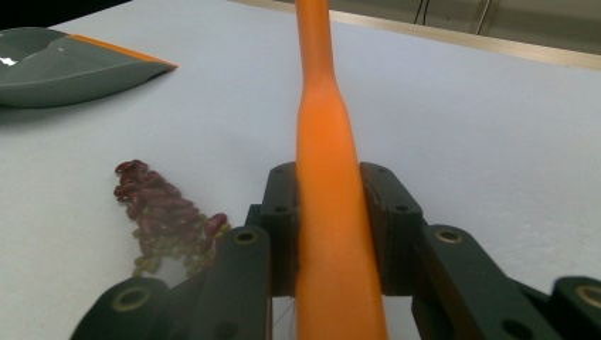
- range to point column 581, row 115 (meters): 0.241
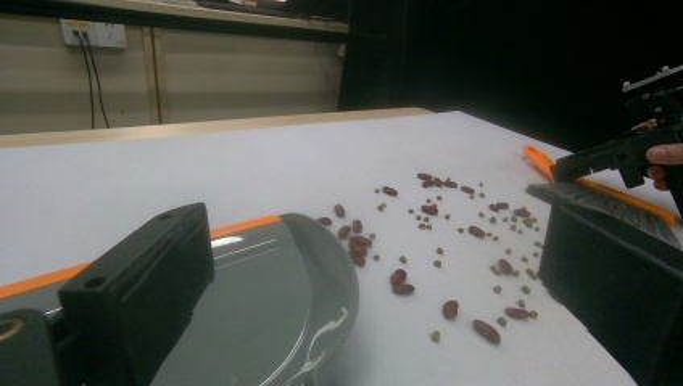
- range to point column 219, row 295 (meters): 0.203
